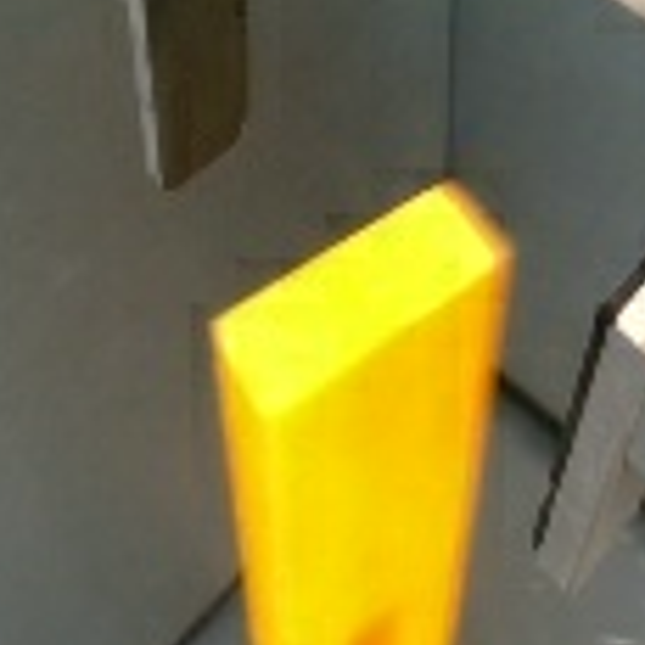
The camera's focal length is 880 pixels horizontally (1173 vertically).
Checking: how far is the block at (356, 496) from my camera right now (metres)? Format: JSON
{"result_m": 0.175}

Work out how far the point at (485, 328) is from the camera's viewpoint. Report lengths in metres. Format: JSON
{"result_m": 0.174}

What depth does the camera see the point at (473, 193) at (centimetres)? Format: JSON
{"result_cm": 35.8}

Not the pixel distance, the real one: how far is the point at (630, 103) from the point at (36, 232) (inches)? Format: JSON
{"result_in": 8.2}

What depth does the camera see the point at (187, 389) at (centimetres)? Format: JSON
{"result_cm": 29.3}

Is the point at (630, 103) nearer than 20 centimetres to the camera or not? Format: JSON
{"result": false}

